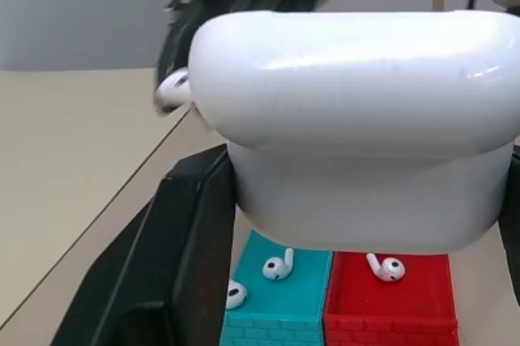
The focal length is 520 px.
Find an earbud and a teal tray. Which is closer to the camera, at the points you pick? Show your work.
Earbud: at (390, 270), depth ≈ 31.6 cm
Teal tray: at (277, 325), depth ≈ 27.1 cm
Depths: 27.1 < 31.6
Closer to the camera: teal tray
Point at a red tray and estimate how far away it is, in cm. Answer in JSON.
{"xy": [399, 323], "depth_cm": 25.7}
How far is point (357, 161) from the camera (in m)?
0.086
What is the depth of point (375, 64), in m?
0.073
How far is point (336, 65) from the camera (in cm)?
7.4
